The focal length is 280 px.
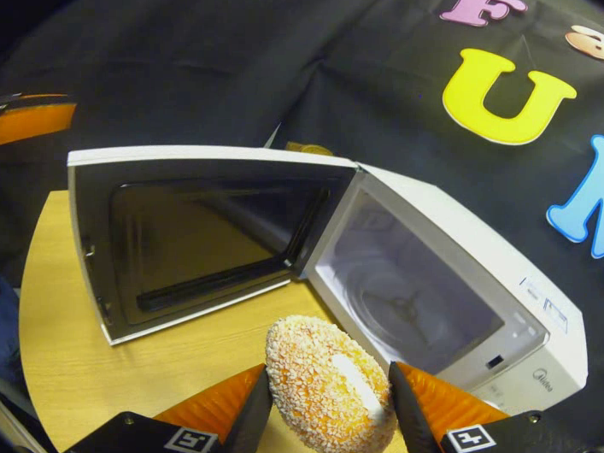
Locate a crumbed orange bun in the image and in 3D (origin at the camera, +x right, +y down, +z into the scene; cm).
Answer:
(331,397), at (1.1, 8.4, 9.7)

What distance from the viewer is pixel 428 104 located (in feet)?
2.14

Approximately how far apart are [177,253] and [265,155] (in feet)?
0.47

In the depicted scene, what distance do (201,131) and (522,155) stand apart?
118.2 centimetres

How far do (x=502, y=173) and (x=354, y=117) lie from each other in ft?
1.61

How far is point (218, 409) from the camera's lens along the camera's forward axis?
0.268 ft

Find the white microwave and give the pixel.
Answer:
(464, 283)

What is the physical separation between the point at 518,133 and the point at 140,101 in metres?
1.24

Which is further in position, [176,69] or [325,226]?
[176,69]

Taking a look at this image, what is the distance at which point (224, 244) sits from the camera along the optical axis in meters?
0.31

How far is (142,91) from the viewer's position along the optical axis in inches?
32.40

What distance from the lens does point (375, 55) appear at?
0.72m

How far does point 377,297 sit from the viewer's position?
1.329 ft

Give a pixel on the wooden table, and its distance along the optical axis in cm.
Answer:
[123, 368], 21.5 cm

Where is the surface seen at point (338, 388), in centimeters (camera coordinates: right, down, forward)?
(1.5, 8.1, 10.1)

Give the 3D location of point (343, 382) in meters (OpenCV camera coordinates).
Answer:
(0.017, 0.080, 0.104)

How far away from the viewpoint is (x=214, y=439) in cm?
5.6

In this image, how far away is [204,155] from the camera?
21.5 centimetres

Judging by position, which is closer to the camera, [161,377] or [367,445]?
[367,445]

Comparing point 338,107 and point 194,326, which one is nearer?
point 194,326
